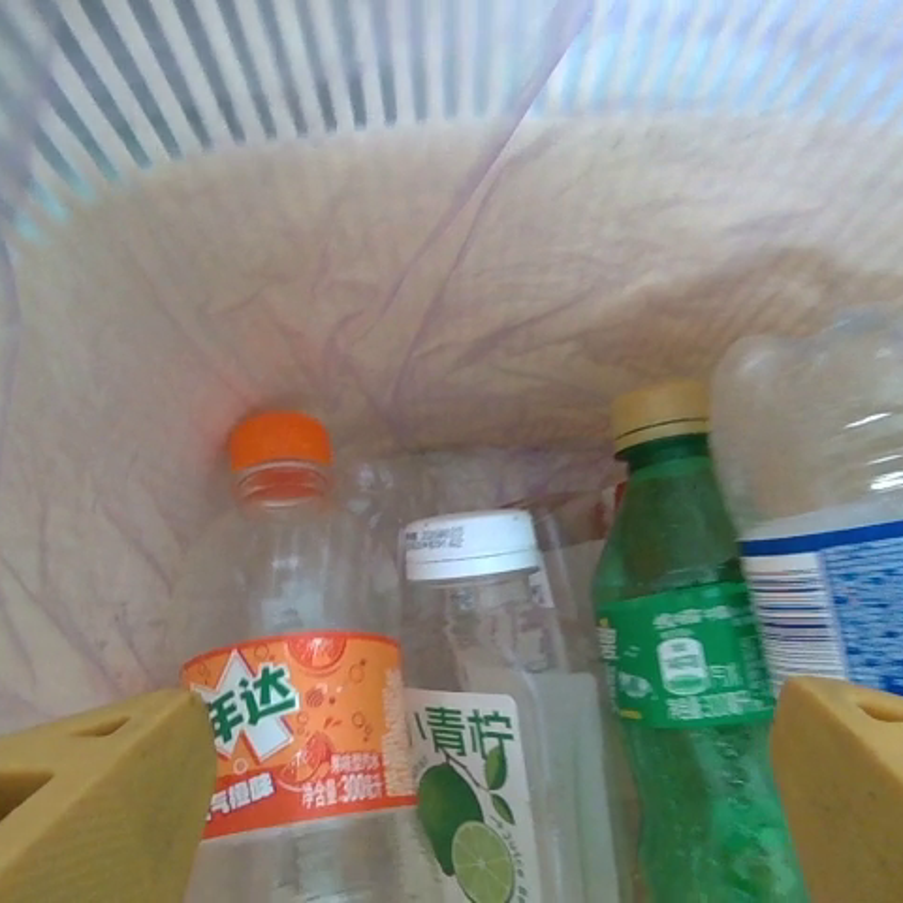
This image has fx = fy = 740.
**Question:** From the camera's view, which of left or right makes the statement 'the orange-capped bottle seen at (281,697) lies to the ___ of the green bottle seen at (695,715)' untrue?
(a) left
(b) right
**Answer:** b

**Question:** Which side of the green bottle seen at (695,715), left or right, should a spoon go if it must sit between the green bottle seen at (695,715) and the orange-capped bottle seen at (281,697) in the picture?
(a) right
(b) left
**Answer:** b

